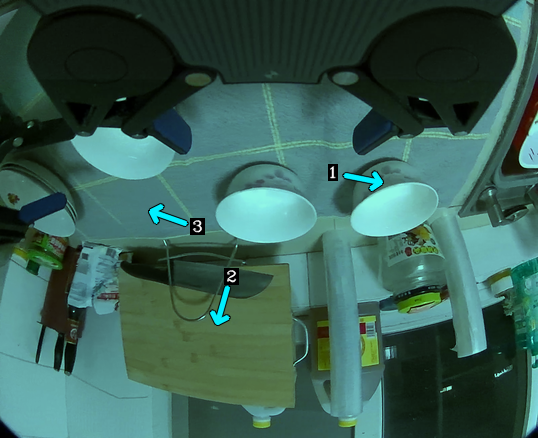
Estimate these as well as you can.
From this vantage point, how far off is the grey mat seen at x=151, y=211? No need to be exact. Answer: 36 centimetres
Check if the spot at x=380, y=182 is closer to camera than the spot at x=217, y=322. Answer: Yes
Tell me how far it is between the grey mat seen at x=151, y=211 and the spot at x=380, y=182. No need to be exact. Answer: 32 centimetres
